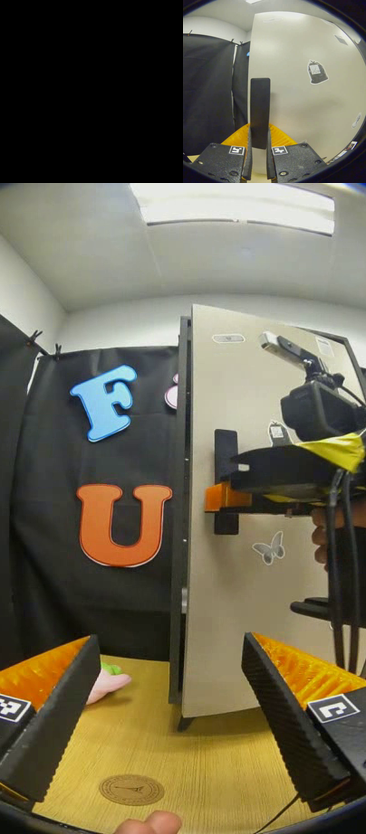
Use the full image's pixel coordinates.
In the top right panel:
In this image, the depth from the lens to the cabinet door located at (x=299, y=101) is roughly 15.5 cm.
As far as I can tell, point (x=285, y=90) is 16.3 cm from the camera.
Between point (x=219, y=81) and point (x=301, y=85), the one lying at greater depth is point (x=219, y=81).
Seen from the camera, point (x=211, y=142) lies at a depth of 32.5 cm.
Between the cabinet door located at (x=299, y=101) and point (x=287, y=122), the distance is 5.4 cm.
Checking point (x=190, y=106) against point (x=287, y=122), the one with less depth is point (x=287, y=122).
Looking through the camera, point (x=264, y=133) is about 11.6 cm away.
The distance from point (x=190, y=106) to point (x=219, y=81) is 27.4 cm.
